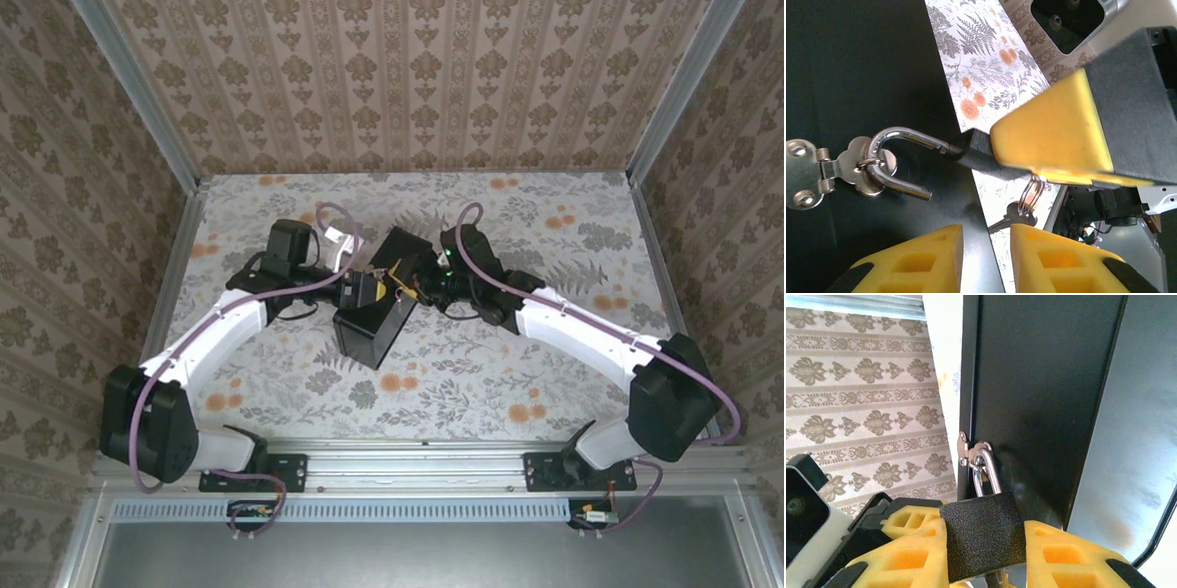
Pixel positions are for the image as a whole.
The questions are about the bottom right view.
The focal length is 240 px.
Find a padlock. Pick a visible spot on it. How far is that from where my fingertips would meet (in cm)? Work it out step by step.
Where the fingertips would meet: at (986, 532), depth ≈ 9.3 cm
Padlock: at (981, 538), depth ≈ 8.6 cm
Ahead = object depth - fingertip depth = 8.6 - 9.3 = -0.7 cm
Right of the fingertips ≈ -0.2 cm
Down from the fingertips ≈ 0.0 cm
Straight-line distance = sqrt(ahead^2 + right^2 + down^2) = sqrt((-0.7)^2 + (-0.2)^2 + 0.0^2) = 0.7 cm
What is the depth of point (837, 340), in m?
0.604
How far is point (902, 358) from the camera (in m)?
0.683
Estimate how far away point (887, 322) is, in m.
0.671
